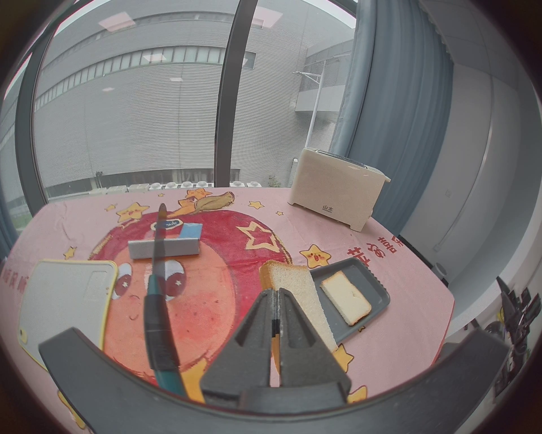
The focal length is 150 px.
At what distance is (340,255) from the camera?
11.32 inches

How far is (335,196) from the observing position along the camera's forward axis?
0.36 metres

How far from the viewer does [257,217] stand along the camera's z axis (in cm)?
34.9

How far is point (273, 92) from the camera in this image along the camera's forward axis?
1.880ft

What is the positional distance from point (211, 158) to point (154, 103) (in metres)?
0.37

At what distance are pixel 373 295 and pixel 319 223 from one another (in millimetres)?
217

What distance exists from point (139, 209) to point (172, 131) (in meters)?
0.46

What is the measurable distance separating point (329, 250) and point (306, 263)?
0.07m

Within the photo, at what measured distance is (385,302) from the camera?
18.9 centimetres

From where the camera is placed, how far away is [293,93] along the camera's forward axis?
0.60 m

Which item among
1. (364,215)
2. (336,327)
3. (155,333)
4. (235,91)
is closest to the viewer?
(155,333)

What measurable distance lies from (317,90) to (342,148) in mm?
344

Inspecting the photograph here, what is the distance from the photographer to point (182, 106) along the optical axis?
486 mm

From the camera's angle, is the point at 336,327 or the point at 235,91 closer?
the point at 336,327

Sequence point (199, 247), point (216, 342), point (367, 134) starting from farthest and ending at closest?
point (367, 134), point (199, 247), point (216, 342)

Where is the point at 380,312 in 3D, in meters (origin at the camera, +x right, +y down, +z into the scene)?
(0.174, 0.147, 0.180)

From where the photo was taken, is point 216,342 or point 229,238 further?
point 229,238

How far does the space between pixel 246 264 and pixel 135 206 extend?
13.12 inches

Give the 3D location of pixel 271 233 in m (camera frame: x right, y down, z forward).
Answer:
(0.001, 0.028, 0.309)

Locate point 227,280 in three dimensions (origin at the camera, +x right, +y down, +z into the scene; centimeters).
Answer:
(-6.2, 8.6, 20.0)

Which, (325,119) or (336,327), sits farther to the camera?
(325,119)

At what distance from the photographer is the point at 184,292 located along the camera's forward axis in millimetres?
169

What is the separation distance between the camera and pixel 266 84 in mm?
541
